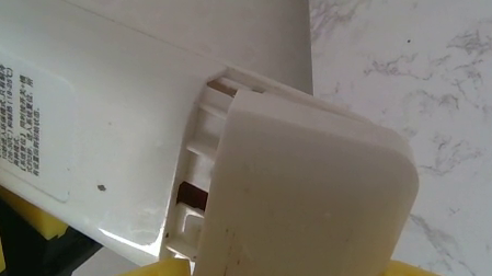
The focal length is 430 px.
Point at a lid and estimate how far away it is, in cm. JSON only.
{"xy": [300, 220], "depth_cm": 7.7}
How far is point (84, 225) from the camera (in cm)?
10.0
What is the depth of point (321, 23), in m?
0.638
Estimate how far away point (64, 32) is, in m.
0.087
